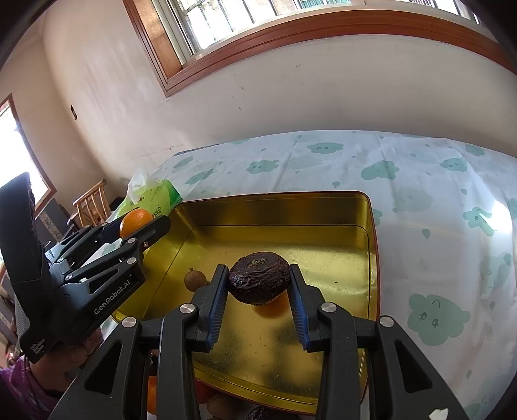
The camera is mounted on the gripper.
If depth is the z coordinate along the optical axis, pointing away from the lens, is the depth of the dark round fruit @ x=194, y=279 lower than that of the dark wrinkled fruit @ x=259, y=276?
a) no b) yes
a)
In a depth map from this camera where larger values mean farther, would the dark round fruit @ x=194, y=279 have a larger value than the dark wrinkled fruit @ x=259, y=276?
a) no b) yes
b)
